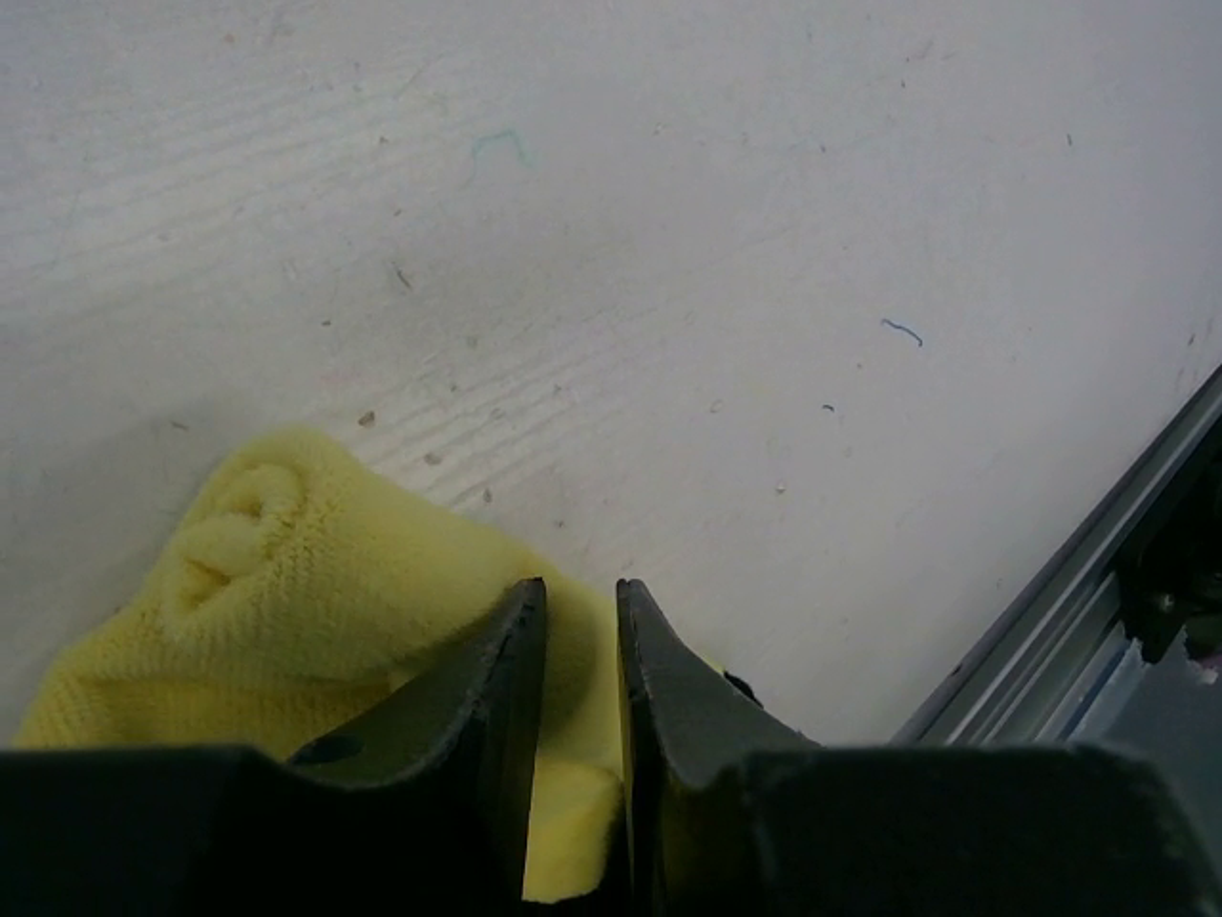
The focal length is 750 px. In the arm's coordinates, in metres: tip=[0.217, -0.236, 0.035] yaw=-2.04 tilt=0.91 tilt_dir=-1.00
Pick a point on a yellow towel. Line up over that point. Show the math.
Yellow towel: at (312, 583)
Spot straight below the gripper: (558, 577)
Error right in the picture ≈ -0.051 m
Error up in the picture ≈ 0.008 m
Picture right, in the arm's axes = (cos(yaw), sin(yaw)) = (cos(-2.04), sin(-2.04)) = (-0.452, -0.892)
Picture up, in the arm's axes = (-sin(yaw), cos(yaw)) = (0.892, -0.452)
Move = error right × picture right + error up × picture up = -0.051 × (-0.452, -0.892) + 0.008 × (0.892, -0.452) = (0.030, 0.042) m
Goal = tip + move = (0.217, -0.236) + (0.030, 0.042) = (0.247, -0.194) m
Distance to move = √(0.030² + 0.042²) = 0.052 m
Lined up already (within 0.02 m)? 0.052 ≥ 0.02, so no
